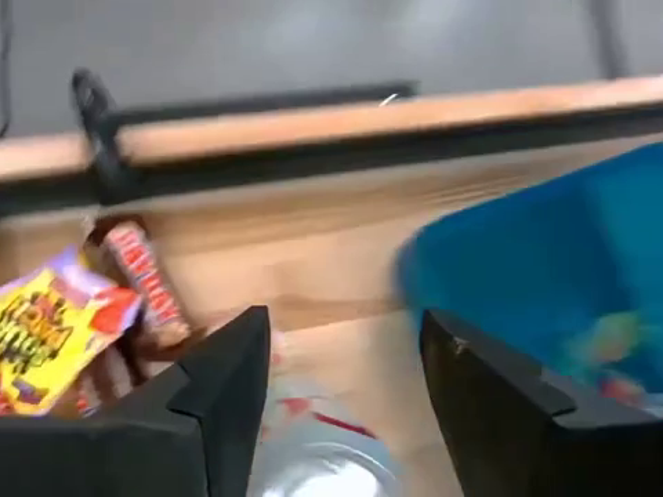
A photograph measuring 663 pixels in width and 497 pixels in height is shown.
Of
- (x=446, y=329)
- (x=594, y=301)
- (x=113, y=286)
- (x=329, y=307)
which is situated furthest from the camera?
(x=594, y=301)

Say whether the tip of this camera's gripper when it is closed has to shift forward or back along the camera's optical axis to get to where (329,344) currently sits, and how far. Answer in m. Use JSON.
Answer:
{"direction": "forward", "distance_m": 0.173}

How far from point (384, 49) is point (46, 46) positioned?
0.865m

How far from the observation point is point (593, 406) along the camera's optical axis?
0.206 ft

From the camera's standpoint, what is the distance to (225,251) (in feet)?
0.898

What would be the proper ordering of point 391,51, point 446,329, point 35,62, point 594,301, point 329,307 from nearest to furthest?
point 446,329 → point 329,307 → point 594,301 → point 35,62 → point 391,51

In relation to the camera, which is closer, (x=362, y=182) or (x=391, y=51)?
(x=362, y=182)

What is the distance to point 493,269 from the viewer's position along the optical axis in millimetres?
313

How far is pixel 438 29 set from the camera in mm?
1295

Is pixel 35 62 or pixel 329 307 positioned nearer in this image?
pixel 329 307

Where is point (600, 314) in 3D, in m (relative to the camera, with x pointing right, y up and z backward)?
(0.191, -0.047, -0.326)

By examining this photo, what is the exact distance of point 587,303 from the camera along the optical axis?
32.7 centimetres

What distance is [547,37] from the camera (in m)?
1.366

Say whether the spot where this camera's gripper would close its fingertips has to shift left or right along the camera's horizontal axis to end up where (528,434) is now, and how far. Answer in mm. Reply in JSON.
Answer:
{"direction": "right", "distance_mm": 24}

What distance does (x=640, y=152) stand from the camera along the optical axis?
0.280 meters

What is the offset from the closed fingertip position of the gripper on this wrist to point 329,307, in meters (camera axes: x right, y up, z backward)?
(-0.006, -0.017, -0.175)

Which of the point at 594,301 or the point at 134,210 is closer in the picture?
the point at 134,210

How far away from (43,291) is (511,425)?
0.771 ft

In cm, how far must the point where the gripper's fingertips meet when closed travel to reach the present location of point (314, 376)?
18.0

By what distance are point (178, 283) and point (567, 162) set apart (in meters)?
0.286

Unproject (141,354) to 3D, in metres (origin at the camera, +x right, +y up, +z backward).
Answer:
(-0.108, -0.060, -0.247)

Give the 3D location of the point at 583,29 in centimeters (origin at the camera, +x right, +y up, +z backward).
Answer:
(76.6, 66.7, -139.4)

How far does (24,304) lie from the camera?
219mm

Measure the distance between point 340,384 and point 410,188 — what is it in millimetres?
137

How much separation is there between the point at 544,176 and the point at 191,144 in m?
0.247

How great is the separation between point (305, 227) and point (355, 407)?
11.9 centimetres

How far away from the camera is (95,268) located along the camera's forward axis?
240 millimetres
